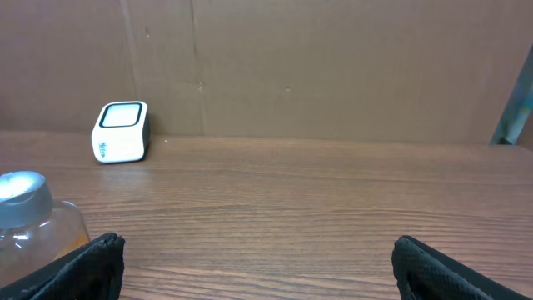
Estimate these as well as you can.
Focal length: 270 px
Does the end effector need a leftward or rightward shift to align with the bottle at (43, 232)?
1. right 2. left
2.
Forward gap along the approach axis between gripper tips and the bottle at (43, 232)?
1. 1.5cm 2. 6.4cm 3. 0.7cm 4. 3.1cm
2.
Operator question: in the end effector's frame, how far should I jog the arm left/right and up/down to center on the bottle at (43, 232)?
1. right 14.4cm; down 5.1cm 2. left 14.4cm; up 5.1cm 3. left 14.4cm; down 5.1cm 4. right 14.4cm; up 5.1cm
3.
